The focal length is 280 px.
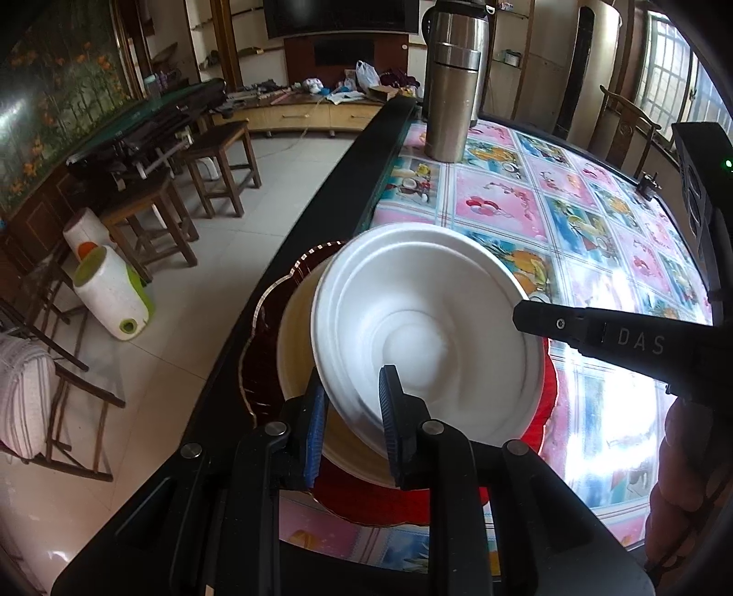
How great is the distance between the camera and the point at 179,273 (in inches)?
48.32

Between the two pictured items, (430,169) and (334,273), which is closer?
(334,273)

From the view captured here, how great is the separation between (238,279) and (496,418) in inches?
48.02

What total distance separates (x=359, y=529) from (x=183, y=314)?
48.07 inches

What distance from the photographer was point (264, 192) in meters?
1.555

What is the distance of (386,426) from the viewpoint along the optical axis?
0.287 feet

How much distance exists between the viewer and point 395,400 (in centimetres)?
9.4

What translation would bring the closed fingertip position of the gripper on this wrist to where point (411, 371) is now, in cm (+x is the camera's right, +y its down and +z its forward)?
(3.3, 0.5, 2.0)

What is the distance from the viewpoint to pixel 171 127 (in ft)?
3.389

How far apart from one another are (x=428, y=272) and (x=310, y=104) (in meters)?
2.199

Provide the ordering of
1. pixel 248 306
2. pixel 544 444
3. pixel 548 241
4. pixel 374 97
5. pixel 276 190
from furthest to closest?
pixel 374 97 → pixel 276 190 → pixel 548 241 → pixel 248 306 → pixel 544 444

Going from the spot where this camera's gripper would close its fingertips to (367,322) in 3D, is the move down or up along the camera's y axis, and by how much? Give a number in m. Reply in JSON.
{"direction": "up", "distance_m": 0.023}

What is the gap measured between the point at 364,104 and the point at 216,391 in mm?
2109

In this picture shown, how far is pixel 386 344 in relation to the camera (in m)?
0.152

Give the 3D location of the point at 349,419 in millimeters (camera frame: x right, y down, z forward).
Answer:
(-1, 44, 99)

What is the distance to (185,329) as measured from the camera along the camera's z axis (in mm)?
1053

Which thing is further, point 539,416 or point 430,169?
point 430,169

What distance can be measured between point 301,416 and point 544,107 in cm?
252.3

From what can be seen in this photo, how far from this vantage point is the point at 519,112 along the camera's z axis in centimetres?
155.2

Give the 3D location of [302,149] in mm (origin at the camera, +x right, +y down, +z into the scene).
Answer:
(-361, -1111, 1855)

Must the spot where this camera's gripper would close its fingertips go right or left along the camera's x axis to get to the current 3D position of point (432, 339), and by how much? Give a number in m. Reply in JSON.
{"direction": "right", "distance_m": 0.048}

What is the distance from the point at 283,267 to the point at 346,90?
2.275 m

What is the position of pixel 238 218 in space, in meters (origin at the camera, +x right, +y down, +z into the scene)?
(-0.620, -0.449, 1.426)

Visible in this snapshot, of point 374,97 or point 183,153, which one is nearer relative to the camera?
point 183,153

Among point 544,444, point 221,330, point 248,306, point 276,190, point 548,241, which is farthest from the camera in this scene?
point 276,190

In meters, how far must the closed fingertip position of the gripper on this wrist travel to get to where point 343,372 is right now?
0.027

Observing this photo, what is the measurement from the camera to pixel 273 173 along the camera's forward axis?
1.684 metres
